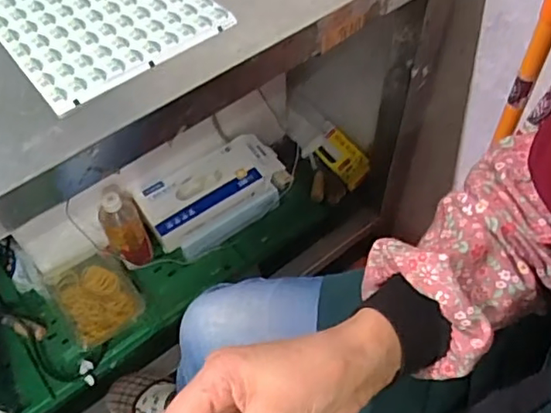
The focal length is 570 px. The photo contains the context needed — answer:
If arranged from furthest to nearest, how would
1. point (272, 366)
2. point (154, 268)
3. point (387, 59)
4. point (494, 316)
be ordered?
point (154, 268)
point (387, 59)
point (494, 316)
point (272, 366)

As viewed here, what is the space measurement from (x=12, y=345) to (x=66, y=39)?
64.0 centimetres

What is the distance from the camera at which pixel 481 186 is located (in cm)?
41.4

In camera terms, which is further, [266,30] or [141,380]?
[141,380]

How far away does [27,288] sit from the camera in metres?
1.063

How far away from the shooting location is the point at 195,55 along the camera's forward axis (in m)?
0.553

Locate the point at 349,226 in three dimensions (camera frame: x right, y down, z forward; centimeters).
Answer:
(14.7, 4.0, 113.8)

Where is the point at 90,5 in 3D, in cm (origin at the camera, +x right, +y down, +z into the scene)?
(-19.4, -21.2, 59.5)

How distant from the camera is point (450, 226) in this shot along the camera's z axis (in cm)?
39.3

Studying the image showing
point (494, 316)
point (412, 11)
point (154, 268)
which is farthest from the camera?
point (154, 268)

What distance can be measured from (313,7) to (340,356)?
0.397m

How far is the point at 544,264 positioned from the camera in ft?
1.273

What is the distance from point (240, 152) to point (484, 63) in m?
0.463

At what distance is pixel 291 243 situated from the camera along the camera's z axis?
1.133 m

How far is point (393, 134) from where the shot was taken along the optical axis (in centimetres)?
102.3

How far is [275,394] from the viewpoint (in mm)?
297

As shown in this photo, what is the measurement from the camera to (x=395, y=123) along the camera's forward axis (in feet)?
3.283

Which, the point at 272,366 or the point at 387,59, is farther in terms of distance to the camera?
the point at 387,59

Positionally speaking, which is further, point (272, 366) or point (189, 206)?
point (189, 206)

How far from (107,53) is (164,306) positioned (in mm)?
577

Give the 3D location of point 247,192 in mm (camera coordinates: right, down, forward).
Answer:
(-52, -27, 1049)

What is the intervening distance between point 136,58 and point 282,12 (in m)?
0.154

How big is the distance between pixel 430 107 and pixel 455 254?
2.052ft
